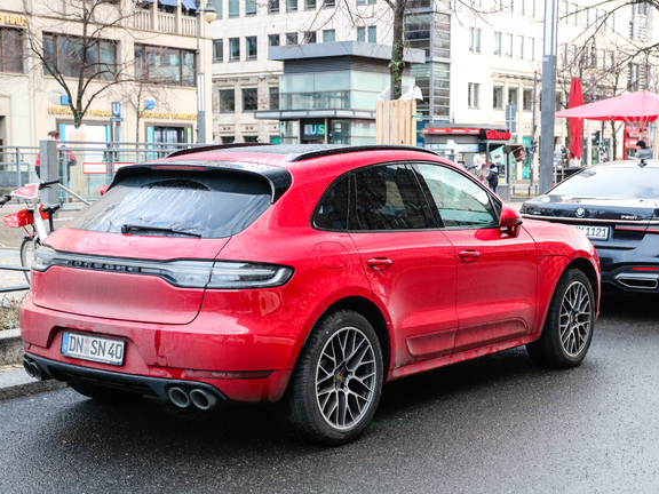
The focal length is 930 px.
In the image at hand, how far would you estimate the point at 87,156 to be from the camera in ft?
54.5

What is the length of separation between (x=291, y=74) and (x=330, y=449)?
4458 centimetres

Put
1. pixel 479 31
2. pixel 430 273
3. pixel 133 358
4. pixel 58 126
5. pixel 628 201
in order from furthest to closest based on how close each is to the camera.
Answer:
pixel 479 31, pixel 58 126, pixel 628 201, pixel 430 273, pixel 133 358

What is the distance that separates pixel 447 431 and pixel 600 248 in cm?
438

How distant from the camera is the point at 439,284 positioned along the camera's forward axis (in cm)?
551

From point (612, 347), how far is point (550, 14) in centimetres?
895

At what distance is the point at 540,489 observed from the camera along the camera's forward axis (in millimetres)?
4273

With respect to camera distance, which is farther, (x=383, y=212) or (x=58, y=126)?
(x=58, y=126)

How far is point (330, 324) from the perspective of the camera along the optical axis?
186 inches

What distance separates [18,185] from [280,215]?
16905 millimetres

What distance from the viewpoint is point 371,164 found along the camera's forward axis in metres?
5.32

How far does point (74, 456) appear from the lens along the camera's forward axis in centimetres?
475

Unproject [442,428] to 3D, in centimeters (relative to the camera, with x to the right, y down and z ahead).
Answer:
(64, 103, 528)

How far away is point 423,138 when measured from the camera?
183ft

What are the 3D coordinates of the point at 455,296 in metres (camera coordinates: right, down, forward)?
(0.77, 0.30, 5.65)

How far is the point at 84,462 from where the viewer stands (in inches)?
183

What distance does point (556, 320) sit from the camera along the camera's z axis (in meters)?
6.65

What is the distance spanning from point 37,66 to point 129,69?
7.39 meters

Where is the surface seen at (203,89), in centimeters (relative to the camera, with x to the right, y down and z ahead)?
(-562, -700, 4152)

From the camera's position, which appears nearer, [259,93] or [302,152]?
[302,152]

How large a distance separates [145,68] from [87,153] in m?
29.0

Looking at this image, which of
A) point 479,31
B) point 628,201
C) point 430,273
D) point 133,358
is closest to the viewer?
point 133,358
